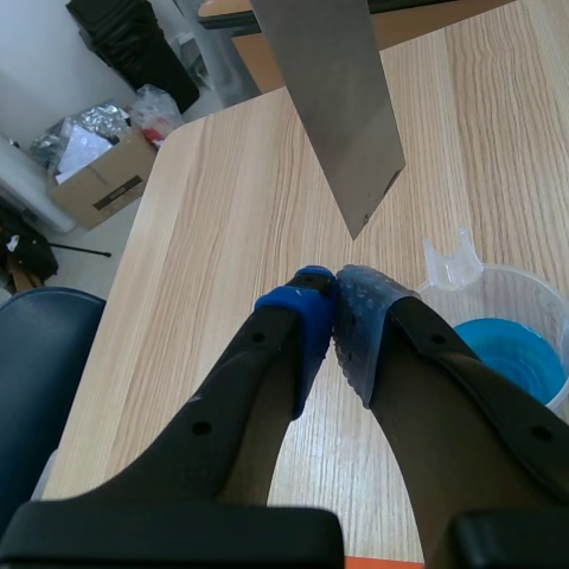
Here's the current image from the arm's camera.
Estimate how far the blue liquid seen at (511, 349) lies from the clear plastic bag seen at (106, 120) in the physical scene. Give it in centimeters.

About 209.6 cm.

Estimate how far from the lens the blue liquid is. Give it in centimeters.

About 28.8 cm.

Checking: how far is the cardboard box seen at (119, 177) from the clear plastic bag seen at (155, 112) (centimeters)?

About 32.5 cm.

